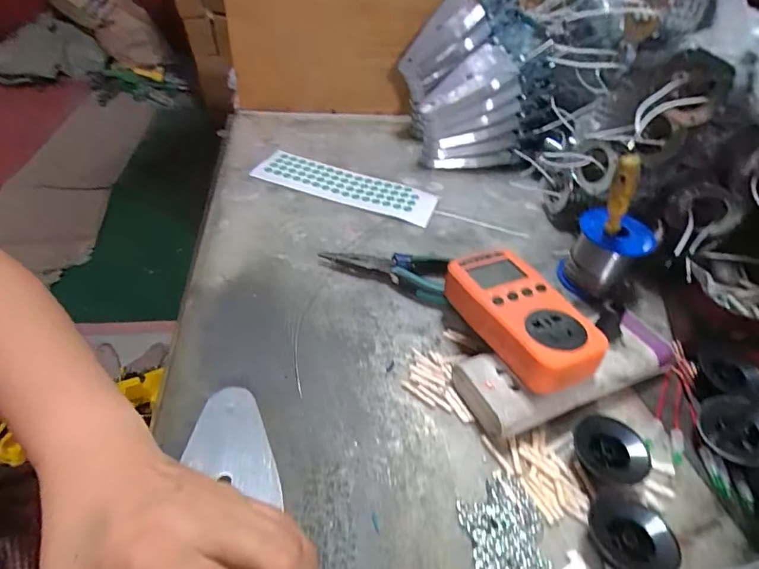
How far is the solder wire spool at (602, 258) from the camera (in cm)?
43.6
